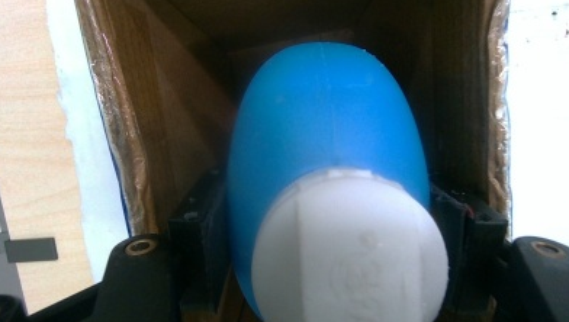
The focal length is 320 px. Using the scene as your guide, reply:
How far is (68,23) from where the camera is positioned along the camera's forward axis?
24.3cm

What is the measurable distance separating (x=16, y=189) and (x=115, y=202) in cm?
9.8

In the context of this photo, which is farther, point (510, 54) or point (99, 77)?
point (510, 54)

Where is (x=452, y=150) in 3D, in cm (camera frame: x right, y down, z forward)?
(4.3, -0.3, 8.0)

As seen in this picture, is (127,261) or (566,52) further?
(566,52)

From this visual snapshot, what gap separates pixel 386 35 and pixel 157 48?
0.10 metres

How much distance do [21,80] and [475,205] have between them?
1.097ft

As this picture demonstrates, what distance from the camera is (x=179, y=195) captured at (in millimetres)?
90

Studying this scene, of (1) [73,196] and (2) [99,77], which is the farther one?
(1) [73,196]

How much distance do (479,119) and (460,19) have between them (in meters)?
0.03

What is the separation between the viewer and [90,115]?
25.1 centimetres

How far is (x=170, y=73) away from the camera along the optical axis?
11.4cm

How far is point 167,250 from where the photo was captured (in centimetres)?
6.7

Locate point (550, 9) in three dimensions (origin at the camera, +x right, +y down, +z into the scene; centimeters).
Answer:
(19.1, -10.9, 22.3)

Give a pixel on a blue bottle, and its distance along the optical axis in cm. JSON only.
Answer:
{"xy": [324, 137], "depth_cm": 6.9}

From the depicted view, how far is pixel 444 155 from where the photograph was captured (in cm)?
8.3

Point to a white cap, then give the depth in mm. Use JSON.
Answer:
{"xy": [349, 258], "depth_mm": 52}

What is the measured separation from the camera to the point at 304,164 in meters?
0.07

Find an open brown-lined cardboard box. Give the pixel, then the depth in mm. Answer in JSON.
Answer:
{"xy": [164, 122], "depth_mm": 104}

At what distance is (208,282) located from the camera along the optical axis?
0.07 m
